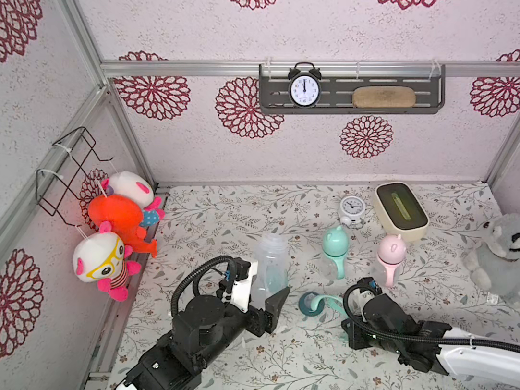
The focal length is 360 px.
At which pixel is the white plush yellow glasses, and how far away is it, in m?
(101, 257), 0.812 m
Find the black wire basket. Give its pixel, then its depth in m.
(51, 189), 0.737 m
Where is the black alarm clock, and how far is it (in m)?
(305, 89), 0.916 m
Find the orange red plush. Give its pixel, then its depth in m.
(120, 211), 0.905 m
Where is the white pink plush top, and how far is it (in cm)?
(123, 183), 95.4 cm
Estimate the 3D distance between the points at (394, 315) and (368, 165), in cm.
69.7
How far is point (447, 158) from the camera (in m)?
1.220
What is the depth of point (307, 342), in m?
0.891
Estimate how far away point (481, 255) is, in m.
0.945
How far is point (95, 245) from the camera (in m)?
0.820
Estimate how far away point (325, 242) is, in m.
0.881
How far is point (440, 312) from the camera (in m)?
0.940
